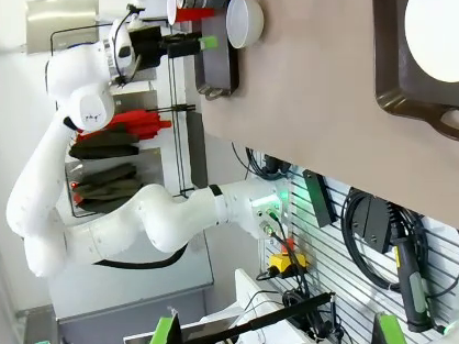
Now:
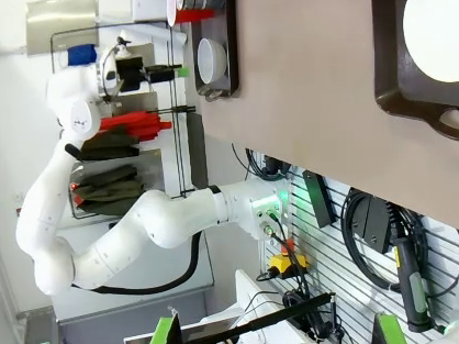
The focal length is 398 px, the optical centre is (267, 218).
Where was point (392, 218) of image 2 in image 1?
[392, 218]
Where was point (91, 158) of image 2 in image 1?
[90, 157]
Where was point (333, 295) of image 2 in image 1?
[333, 294]
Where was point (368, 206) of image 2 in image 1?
[368, 205]
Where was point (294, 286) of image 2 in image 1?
[294, 285]
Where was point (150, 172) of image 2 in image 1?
[150, 170]
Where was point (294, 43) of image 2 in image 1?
[295, 42]
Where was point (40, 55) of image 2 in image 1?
[40, 53]
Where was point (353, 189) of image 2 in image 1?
[353, 189]
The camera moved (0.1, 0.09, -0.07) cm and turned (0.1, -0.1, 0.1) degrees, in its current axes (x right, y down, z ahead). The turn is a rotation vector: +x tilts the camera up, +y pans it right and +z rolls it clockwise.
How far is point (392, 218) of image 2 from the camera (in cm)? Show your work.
Same point in image 1: (392, 218)
Lens distortion: small
Corrected for the turn = (392, 218) rotated by (-0.1, 0.1, -0.1) degrees = (393, 218)
Disparity in x = 393 − 392 = 1 px, too small to triangulate
Depth ≈ 71.5 cm
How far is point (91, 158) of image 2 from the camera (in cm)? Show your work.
Same point in image 1: (90, 157)
Lens distortion: too large to triangulate
Depth ≈ 370.8 cm
